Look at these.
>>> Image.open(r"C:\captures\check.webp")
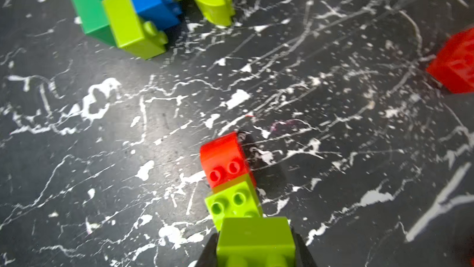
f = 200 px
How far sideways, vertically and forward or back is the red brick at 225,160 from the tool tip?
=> 1.0 in to the left, 0.1 in up and 2.5 in forward from the fingertips.
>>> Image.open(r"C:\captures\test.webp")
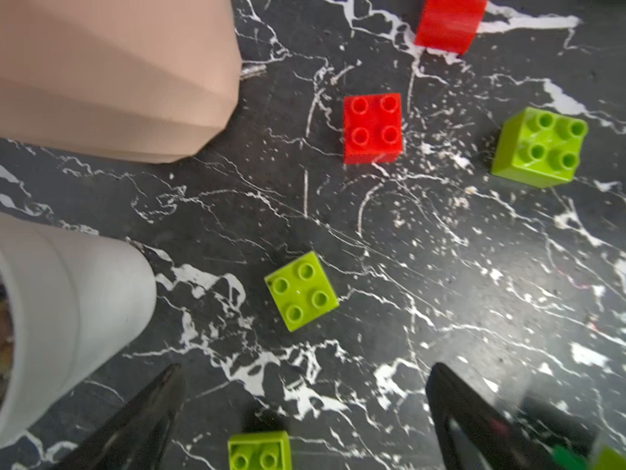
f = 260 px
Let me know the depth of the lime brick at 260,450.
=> The camera is 5.8 in from the lime brick at 260,450.
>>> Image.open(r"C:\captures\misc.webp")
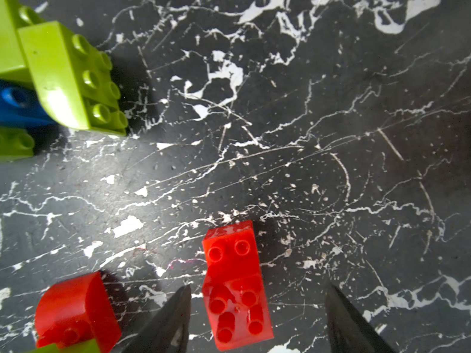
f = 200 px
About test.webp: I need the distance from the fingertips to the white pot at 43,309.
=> The white pot at 43,309 is 3.9 in away.
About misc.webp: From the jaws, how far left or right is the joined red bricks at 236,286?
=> About 0.5 in to the left.
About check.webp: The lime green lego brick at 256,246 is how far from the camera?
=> About 3.0 in.
